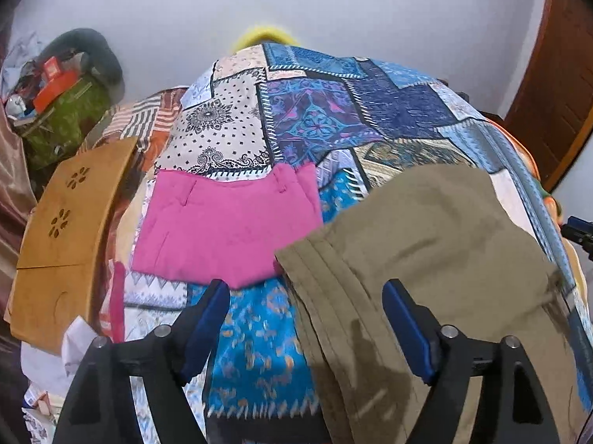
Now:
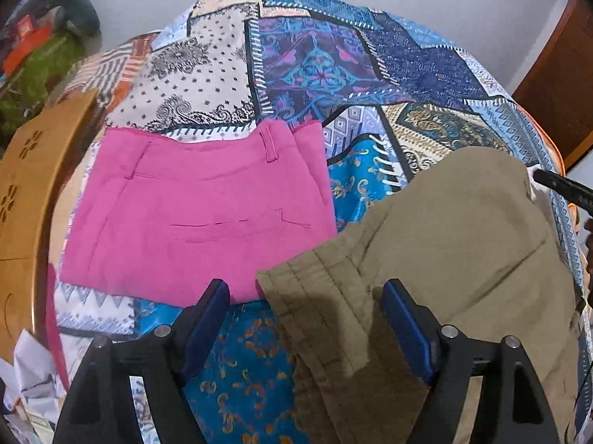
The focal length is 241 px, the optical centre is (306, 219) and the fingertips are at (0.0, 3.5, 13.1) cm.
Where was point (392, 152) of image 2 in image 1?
[360, 178]
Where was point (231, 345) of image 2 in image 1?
[257, 307]
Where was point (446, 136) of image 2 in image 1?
[400, 162]
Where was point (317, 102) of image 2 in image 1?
[312, 149]
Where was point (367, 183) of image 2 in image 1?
[342, 199]
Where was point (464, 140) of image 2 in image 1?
[415, 163]
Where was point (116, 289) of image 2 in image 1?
[175, 276]
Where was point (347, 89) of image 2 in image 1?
[336, 136]
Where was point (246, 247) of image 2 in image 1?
[267, 246]
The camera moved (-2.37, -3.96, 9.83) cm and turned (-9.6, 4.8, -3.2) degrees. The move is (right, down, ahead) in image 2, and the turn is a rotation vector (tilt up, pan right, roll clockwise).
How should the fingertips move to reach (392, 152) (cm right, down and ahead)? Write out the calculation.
Same point in image 1: (360, 178)
Lens distortion: too large to triangulate
Depth ~ 18.1 cm
Right of the camera ~ 7.0 cm
Down from the camera ~ -5.5 cm
Offset = (right, down, depth) - fingertips = (7.0, -5.5, 18.1) - (0.0, 3.5, 13.1) = (7.0, -9.0, 5.0) cm
Between the fingers? no
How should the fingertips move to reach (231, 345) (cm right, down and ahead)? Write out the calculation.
Same point in image 1: (257, 307)
Lens distortion: too large to triangulate
Depth ~ 14.7 cm
Right of the camera ~ -5.2 cm
Down from the camera ~ 8.9 cm
Offset = (right, down, depth) - fingertips = (-5.2, 8.9, 14.7) - (0.0, 3.5, 13.1) = (-5.2, 5.4, 1.6) cm
Between the fingers? no
